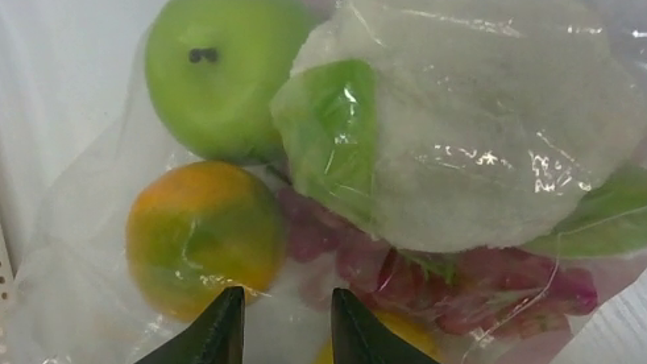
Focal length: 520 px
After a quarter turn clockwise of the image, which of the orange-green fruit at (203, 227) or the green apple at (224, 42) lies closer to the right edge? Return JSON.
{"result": "the green apple"}
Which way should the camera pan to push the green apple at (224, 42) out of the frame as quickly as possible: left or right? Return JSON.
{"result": "right"}
